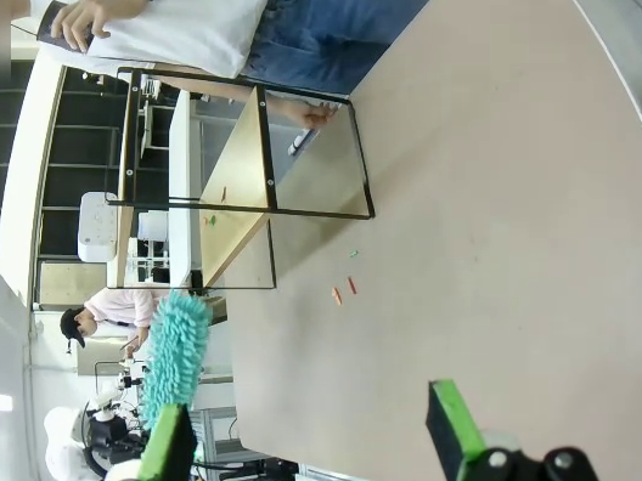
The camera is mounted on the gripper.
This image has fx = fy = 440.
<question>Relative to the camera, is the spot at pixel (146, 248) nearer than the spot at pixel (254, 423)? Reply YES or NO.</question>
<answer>NO</answer>
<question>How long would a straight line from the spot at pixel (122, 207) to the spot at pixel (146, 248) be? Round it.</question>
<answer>Best guess: 5.08 m.</answer>
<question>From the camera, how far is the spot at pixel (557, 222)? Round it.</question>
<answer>Its depth is about 0.35 m.</answer>
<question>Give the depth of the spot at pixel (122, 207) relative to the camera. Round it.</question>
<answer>Roughly 0.50 m from the viewpoint.</answer>
